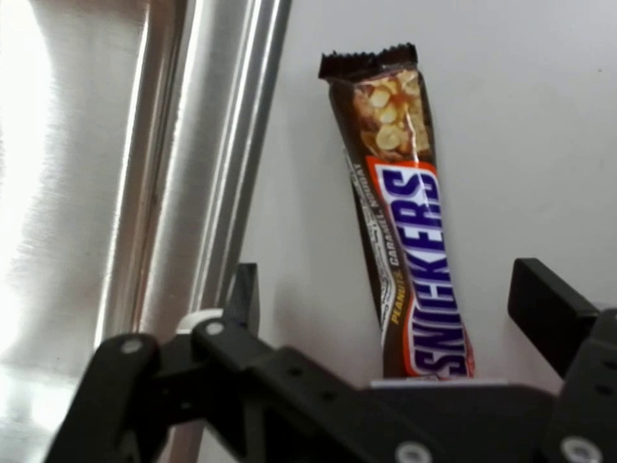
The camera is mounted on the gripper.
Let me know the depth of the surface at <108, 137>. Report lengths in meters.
It's 0.265 meters away.
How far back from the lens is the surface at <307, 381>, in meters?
0.088 meters from the camera.
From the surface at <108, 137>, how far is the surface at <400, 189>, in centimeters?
Roughly 18.8 centimeters in a straight line.
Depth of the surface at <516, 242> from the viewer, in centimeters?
Looks like 18.7 centimeters.
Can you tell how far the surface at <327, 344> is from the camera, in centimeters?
Roughly 19.1 centimeters.
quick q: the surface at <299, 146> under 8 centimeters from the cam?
No
